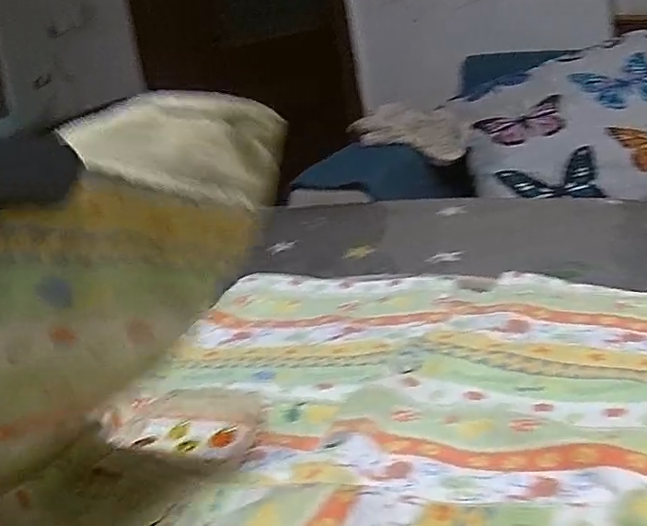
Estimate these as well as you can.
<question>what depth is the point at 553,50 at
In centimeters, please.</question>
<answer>188.2</answer>
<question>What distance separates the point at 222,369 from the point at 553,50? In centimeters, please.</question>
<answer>179.2</answer>
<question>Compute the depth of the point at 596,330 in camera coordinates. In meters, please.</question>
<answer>0.339</answer>
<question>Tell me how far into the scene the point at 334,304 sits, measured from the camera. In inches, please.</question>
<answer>17.6</answer>
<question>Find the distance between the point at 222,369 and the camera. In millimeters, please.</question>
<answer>398</answer>
